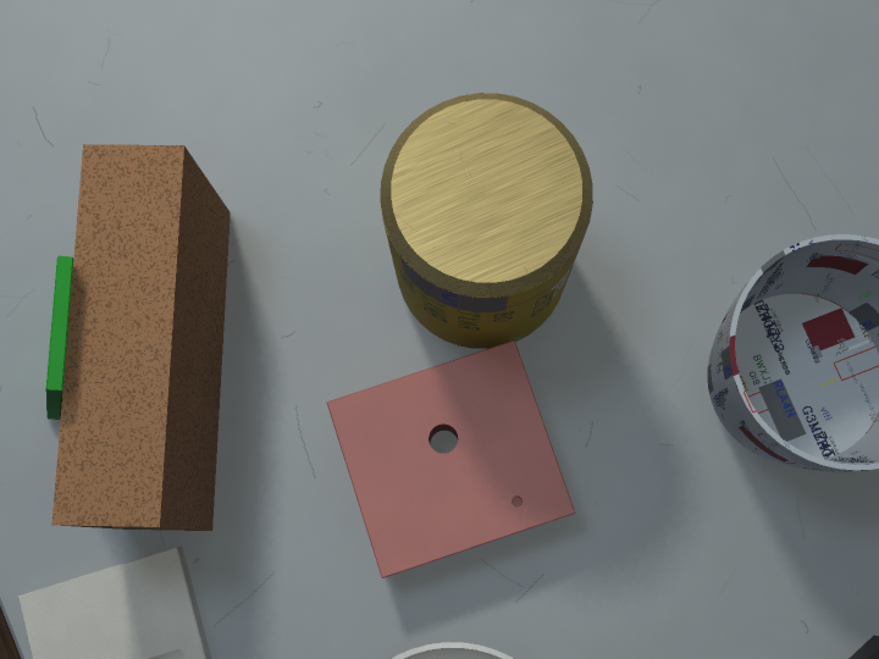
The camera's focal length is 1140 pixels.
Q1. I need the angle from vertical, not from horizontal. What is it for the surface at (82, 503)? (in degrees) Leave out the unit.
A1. 90

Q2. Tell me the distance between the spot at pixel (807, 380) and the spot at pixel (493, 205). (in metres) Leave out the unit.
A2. 0.175

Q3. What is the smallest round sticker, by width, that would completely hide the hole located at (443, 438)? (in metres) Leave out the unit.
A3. 0.012

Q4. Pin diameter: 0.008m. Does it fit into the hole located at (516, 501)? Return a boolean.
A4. false

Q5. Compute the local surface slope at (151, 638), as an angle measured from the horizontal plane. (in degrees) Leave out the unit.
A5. 0

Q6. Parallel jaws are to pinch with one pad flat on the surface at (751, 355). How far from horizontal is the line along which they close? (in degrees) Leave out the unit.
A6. 90

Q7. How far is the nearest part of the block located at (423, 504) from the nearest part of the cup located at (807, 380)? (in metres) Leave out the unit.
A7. 0.069

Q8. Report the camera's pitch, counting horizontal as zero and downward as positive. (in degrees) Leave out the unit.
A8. 79

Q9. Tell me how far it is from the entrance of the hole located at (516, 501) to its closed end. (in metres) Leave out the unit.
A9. 0.005

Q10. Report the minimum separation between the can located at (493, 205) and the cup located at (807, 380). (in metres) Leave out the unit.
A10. 0.061

